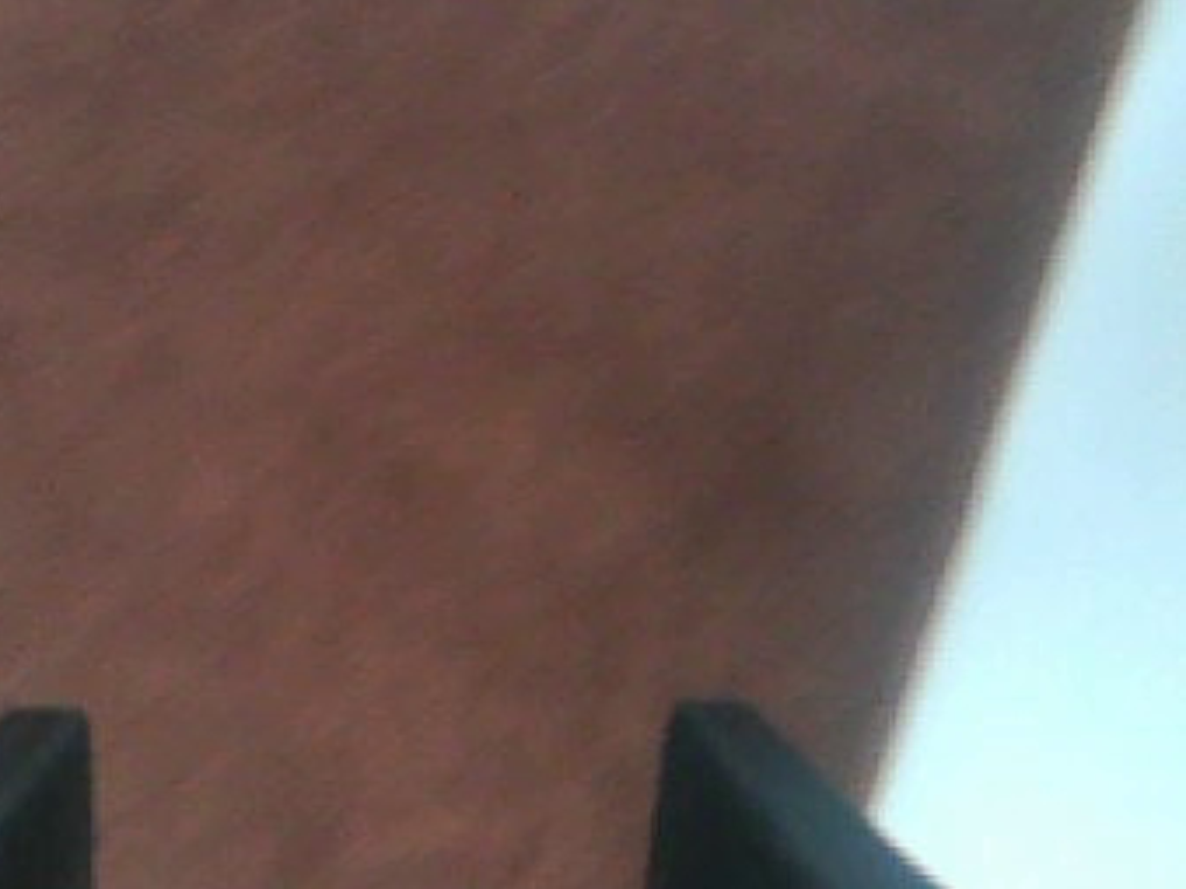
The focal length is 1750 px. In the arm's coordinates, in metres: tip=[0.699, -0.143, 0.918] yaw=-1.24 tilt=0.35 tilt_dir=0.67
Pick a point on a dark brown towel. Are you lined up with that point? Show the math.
Dark brown towel: pixel (292, 190)
Where the gripper would land: (465, 543)
Gap right in the picture ~ -0.030 m
Gap up in the picture ~ 0.058 m
Picture right, in the arm's axes = (cos(yaw), sin(yaw)) = (cos(-1.24), sin(-1.24)) = (0.325, -0.946)
Picture up, in the arm's axes = (-sin(yaw), cos(yaw)) = (0.946, 0.325)
Move = gap right * picture right + gap up * picture up = -0.030 * (0.325, -0.946) + 0.058 * (0.946, 0.325) = (0.045, 0.047) m
Goal = tip + move = (0.699, -0.143) + (0.045, 0.047) = (0.744, -0.096) m
Length of the move = sqrt(0.045**2 + 0.047**2) = 0.065 m
Lined up (within 0.02 m)? 0.065 >= 0.02, so no
